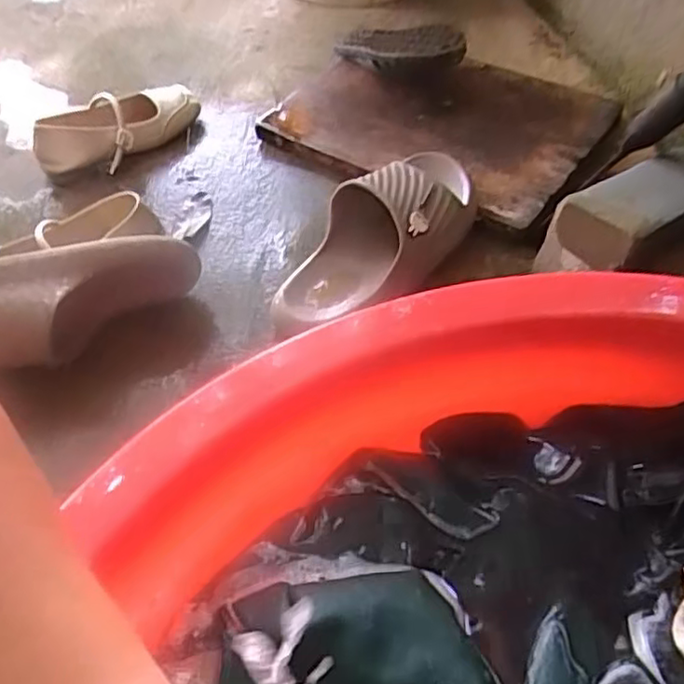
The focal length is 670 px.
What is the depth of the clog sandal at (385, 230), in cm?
66.4
